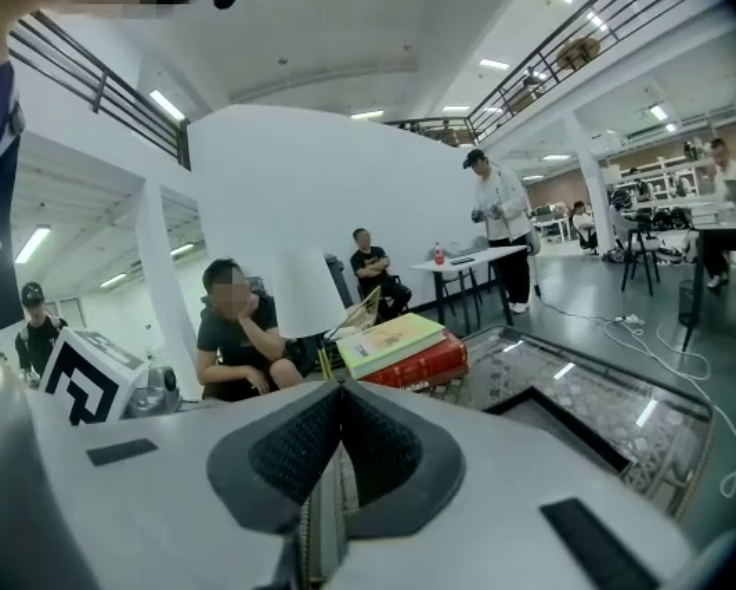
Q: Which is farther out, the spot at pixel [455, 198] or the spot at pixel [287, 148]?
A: It's the spot at pixel [455, 198].
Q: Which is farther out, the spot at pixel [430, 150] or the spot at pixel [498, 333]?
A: It's the spot at pixel [430, 150].
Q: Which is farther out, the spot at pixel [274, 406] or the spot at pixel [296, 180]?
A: It's the spot at pixel [296, 180].
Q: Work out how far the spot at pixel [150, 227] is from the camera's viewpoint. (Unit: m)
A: Close to 1.27 m.
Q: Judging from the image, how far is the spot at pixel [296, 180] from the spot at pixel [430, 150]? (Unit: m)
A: I'd say 1.91 m.
